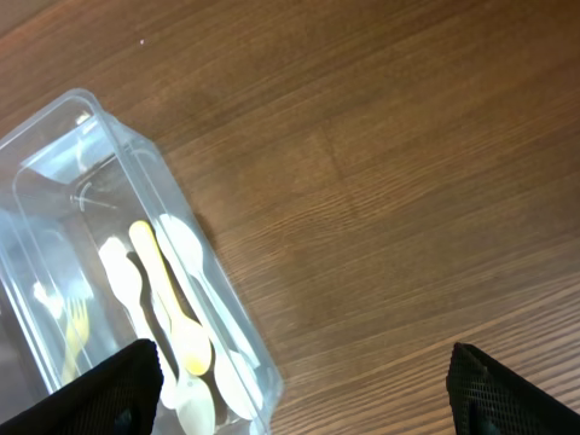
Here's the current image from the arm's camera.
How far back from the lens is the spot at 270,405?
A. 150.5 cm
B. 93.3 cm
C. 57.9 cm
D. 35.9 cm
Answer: D
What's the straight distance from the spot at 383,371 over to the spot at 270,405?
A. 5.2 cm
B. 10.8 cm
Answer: B
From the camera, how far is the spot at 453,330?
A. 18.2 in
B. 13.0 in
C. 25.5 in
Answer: B
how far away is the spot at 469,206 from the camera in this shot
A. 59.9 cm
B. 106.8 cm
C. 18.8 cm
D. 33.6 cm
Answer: D
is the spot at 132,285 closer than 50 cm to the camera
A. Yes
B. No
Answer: A
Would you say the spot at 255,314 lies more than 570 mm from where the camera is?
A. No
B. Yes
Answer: A
